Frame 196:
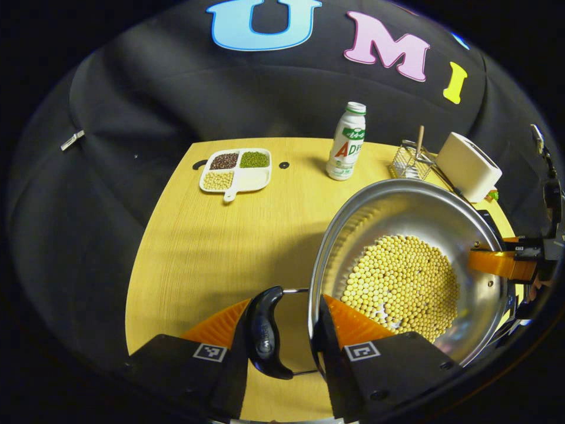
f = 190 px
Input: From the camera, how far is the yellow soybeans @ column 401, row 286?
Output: Approximately 17.8 cm.
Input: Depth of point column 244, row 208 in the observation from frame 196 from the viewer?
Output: About 36.4 cm.
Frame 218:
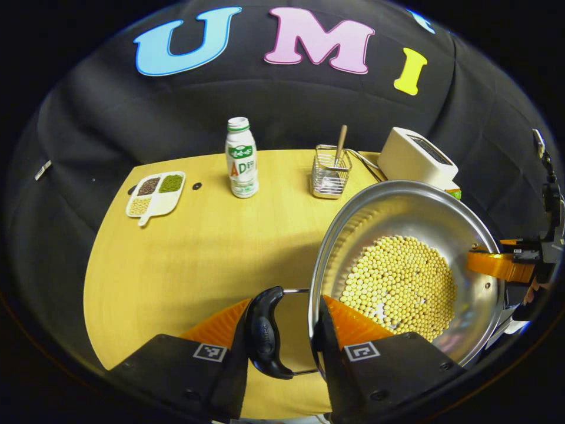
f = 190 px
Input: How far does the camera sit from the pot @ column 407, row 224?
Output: Roughly 21.3 cm.
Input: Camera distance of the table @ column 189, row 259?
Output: About 32.5 cm from the camera.
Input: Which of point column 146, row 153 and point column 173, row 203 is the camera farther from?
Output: Point column 146, row 153 is more distant.
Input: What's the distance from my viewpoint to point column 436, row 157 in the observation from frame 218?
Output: 35.3 cm from the camera.
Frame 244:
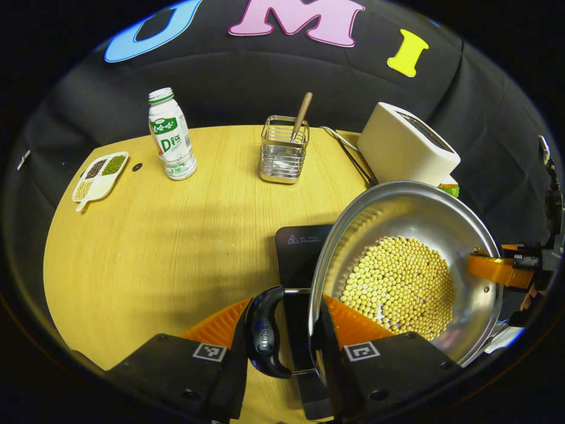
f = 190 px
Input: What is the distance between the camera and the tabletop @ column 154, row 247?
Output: 24.3 cm or so.
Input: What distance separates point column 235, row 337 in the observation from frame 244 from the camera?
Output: About 7.7 cm.
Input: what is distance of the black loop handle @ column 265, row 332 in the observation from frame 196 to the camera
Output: Estimated at 8.8 cm.
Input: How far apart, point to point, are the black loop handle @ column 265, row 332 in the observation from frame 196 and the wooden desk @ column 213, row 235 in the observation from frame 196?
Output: I'd say 26.0 cm.
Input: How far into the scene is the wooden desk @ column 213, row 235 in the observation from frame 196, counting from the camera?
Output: I'd estimate 32.0 cm.
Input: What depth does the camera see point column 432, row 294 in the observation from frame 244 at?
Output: I'd estimate 16.7 cm.
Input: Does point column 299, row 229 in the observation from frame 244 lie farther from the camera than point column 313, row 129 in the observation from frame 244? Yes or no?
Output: no
